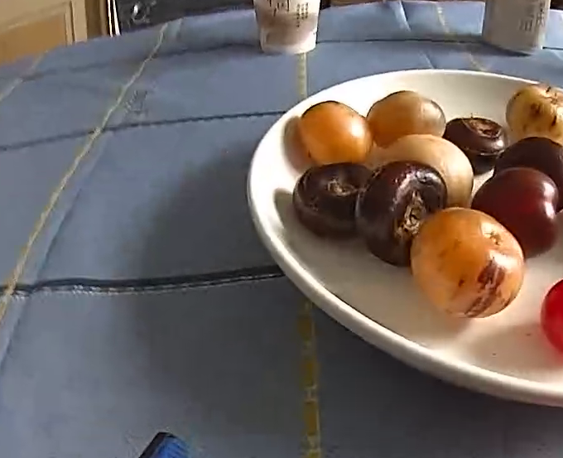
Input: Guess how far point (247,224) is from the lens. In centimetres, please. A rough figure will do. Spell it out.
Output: twenty-six centimetres
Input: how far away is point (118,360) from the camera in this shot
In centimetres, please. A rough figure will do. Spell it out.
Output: twenty centimetres
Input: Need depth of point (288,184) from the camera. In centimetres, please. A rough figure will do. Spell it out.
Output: twenty-four centimetres
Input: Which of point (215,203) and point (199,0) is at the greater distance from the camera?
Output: point (199,0)
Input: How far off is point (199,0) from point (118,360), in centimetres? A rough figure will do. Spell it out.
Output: one hundred twenty-four centimetres
